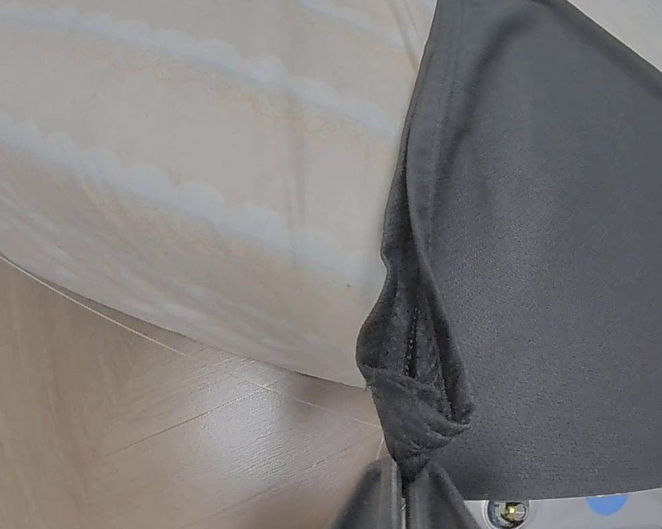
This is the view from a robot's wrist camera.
Compute the depth of pixel (373, 283) in camera coordinates. [inches] Leave out the unit.
6.3
I'd like to know the distance between pixel (108, 423) and pixel (201, 242). [inches] Leave out the unit.
18.7
how about pixel (337, 194), is it farther than 10 in from the camera
no
What depth does the camera see pixel (250, 86) at (inches)? Leave out the unit.
6.6
Pixel (468, 20) or pixel (201, 242): which one is farther away from the camera?
pixel (468, 20)
Work out how far pixel (108, 423) is from the camera's viewpoint. [inches] Leave out the unit.
18.3
what's the real distance pixel (468, 20) to pixel (337, 194)
[inches] Leave out the unit.
7.4
Where along the depth axis is pixel (249, 247), counting from the camera (inches)? Leave out the unit.
6.3
